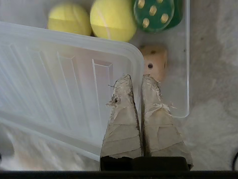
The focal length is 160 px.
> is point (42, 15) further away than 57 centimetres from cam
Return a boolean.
false
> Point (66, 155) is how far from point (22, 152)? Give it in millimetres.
381 millimetres
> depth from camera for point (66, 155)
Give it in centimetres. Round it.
63 centimetres
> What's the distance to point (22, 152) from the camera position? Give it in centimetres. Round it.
85 centimetres
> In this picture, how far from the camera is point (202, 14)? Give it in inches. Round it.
8 inches
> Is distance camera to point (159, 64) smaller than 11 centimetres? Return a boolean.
false
